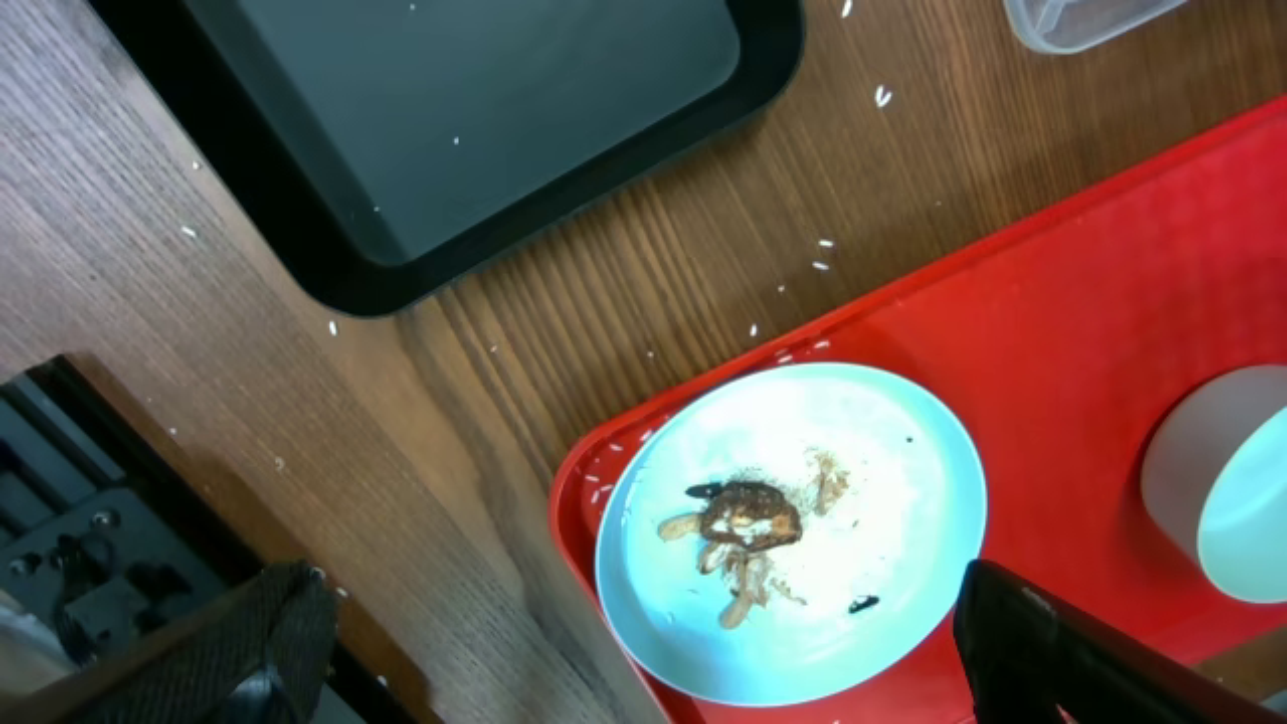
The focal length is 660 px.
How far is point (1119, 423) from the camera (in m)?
0.324
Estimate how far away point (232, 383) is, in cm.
26.6
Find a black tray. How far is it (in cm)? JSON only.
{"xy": [369, 254], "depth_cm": 25.1}
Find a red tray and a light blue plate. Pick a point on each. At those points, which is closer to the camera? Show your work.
Red tray: at (1111, 302), depth ≈ 30.1 cm
Light blue plate: at (793, 656), depth ≈ 33.6 cm
Depths: 30.1 < 33.6
Closer: red tray
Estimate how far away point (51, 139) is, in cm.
22.9
